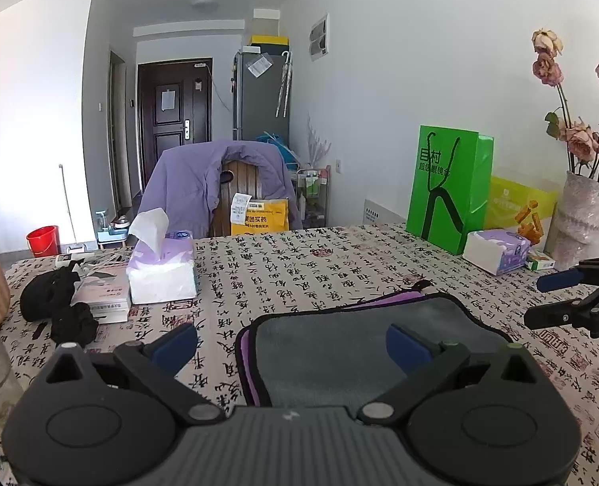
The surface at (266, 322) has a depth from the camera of 0.352 meters.
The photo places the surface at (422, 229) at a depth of 0.679 meters.
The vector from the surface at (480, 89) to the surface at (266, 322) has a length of 1.016 meters.
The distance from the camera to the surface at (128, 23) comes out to 2.707 meters.
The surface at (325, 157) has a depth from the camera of 2.206 meters.
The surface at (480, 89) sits 0.783 meters from the camera.
